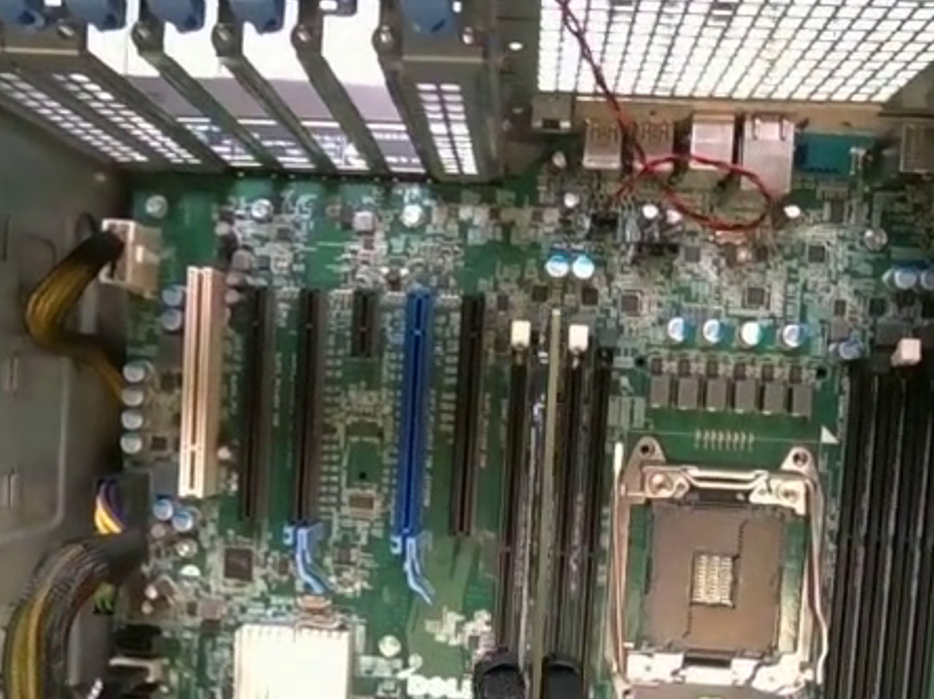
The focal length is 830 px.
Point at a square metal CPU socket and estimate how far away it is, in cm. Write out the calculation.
Location: (712, 601)
Edge pixels: (711, 658), (718, 509)
Size in the image = √((718 − 711)² + (658 − 509)²) = 149 px
True size ≈ 5.6 cm
Distance from the camera = focal length × true size ÷ size in the image = 830 × 5.6 ÷ 149 = 31.2 cm
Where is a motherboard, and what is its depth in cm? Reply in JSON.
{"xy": [536, 412], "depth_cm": 30.9}
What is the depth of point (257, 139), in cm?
27.6
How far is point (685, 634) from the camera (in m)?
0.310
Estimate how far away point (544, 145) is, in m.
0.305
